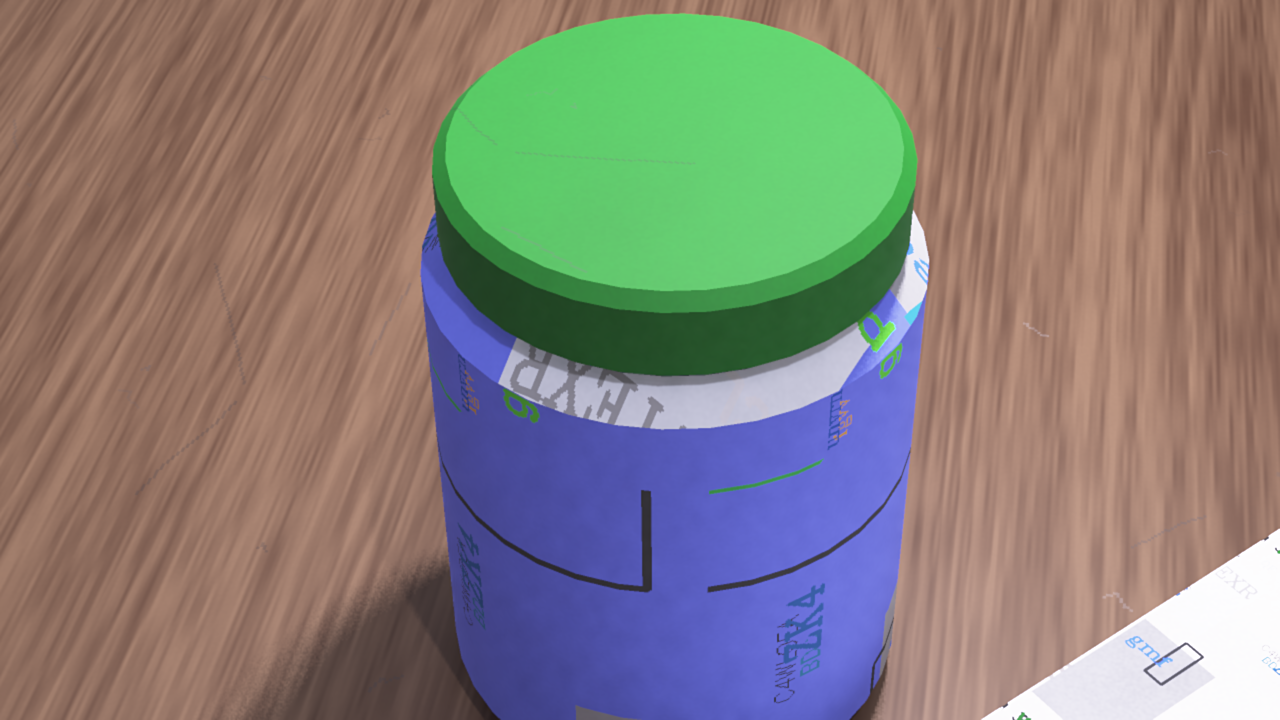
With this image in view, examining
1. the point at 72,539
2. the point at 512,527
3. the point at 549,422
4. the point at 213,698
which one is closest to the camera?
the point at 549,422

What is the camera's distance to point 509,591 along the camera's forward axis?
33.5 cm

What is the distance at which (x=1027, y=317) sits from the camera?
441mm

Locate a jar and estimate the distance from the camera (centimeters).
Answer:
(674, 372), 29.5 centimeters

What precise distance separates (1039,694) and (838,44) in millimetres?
198

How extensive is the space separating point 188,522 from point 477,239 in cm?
12.8

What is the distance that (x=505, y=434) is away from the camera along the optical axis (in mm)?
311

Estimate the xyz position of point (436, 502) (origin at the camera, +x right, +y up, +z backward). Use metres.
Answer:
(-0.037, -0.026, -0.405)

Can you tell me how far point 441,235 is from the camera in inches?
12.22

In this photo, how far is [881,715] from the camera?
0.37m

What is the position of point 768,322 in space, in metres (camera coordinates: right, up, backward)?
(0.017, 0.005, -0.292)

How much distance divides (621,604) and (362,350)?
0.423 feet

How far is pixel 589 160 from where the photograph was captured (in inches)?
12.16

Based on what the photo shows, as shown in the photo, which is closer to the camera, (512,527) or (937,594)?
(512,527)

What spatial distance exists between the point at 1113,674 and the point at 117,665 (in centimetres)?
16.5

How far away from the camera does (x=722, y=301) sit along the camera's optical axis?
28.9cm

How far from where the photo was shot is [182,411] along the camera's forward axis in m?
0.42

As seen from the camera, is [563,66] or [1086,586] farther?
[1086,586]
